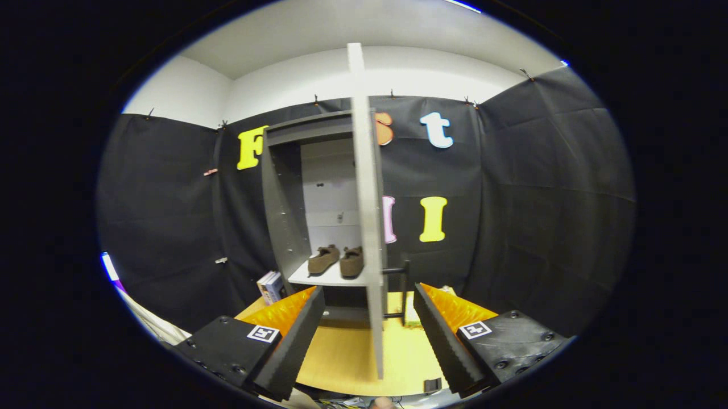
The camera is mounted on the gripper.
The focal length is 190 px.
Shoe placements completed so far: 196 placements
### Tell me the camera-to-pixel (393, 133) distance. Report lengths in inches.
36.1

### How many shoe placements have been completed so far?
196 placements

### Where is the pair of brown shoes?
The brown shoes are on the white shelf inside the open cabinet.

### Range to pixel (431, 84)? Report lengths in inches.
34.2

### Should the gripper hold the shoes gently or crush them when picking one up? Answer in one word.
Gently

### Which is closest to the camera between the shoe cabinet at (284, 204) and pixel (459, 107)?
shoe cabinet at (284, 204)

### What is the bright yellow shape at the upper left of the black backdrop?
A letter F

